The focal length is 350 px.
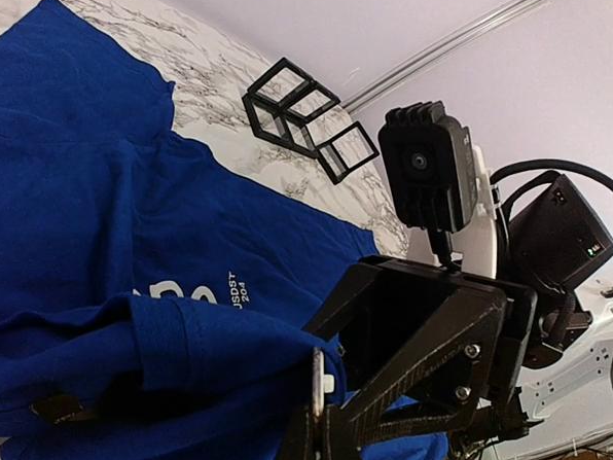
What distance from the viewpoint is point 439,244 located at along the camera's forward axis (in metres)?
0.167

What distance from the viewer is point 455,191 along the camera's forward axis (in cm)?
13.8

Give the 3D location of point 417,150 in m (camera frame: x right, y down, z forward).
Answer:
(0.046, -0.033, 0.138)

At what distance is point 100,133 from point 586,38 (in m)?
0.969

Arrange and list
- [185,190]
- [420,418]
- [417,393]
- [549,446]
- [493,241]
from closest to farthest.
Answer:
[420,418] → [417,393] → [493,241] → [185,190] → [549,446]

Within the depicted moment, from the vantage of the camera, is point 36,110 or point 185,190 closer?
point 36,110

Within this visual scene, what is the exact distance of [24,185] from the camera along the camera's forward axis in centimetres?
16.0

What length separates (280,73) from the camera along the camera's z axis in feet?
1.972

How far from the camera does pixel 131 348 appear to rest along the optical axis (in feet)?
0.313

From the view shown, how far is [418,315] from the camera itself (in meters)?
0.156

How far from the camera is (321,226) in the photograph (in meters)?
0.438

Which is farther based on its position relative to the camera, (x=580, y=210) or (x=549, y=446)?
(x=549, y=446)

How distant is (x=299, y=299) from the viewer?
330 mm

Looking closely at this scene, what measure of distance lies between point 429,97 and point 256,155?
57.9 centimetres

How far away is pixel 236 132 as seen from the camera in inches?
15.30

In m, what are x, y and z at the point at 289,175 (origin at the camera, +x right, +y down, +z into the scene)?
(-0.022, -0.070, 0.443)

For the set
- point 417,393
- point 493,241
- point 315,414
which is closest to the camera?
point 315,414

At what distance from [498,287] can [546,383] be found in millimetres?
427

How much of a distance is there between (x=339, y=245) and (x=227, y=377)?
1.174ft

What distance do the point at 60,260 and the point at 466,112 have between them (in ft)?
2.708

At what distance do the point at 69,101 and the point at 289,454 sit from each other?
0.267m

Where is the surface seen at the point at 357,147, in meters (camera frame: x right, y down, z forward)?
(0.114, -0.186, 0.763)

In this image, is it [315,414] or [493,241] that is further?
[493,241]
